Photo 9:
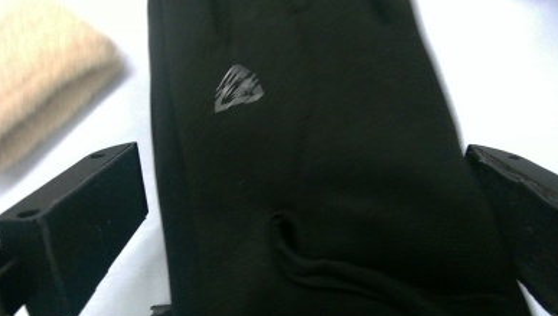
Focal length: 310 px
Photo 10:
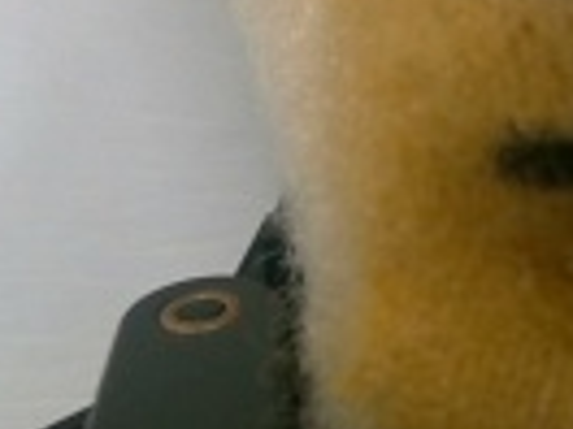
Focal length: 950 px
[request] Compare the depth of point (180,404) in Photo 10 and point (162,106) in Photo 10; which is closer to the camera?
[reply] Point (180,404) in Photo 10
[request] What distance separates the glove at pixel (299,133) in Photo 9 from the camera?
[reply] 3.7 inches
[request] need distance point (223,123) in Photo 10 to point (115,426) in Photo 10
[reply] 2.8 inches
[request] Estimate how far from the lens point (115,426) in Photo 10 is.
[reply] 2.9 inches
